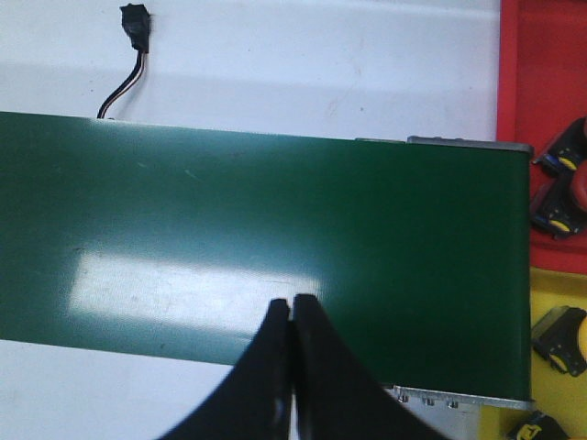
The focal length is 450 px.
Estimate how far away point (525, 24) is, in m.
0.377
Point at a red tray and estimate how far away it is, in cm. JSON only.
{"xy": [543, 61], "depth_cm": 36.9}
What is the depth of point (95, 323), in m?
0.274
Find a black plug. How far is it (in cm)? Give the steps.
Pixel: (135, 14)
Opposite edges: (123, 28), (149, 28)
Size in the image = 149 - 123 = 26 px
Real size ≈ 2.1 cm
Depth = focal length * real size / size in the image = 450 * 2.1 / 26 = 36.3 cm
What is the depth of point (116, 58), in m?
0.392
